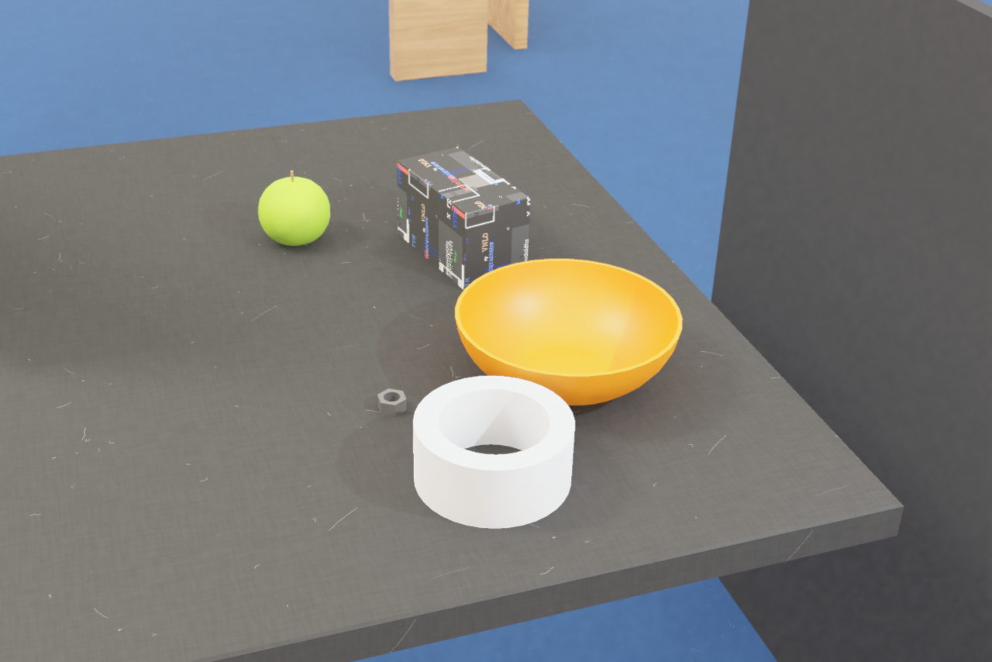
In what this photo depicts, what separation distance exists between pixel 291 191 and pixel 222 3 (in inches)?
119.72

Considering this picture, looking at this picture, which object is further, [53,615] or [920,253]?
[920,253]

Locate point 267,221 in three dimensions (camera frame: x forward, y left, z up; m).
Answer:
(1.169, 0.202, 0.097)

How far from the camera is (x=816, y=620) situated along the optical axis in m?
1.633

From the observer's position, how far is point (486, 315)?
41.18 inches

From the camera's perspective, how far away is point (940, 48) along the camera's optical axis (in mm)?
1239

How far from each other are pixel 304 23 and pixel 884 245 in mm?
2793

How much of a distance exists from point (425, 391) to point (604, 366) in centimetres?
14.3

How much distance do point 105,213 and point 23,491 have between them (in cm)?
41.6

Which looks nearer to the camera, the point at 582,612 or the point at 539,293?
the point at 539,293

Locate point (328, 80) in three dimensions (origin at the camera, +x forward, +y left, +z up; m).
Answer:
(3.489, 0.443, 0.662)

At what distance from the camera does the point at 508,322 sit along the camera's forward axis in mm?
1059

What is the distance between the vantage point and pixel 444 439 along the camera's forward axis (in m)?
0.873

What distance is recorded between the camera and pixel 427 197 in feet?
3.769

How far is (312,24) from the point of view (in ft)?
12.673

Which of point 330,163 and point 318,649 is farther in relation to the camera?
point 330,163

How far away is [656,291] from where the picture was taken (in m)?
1.037
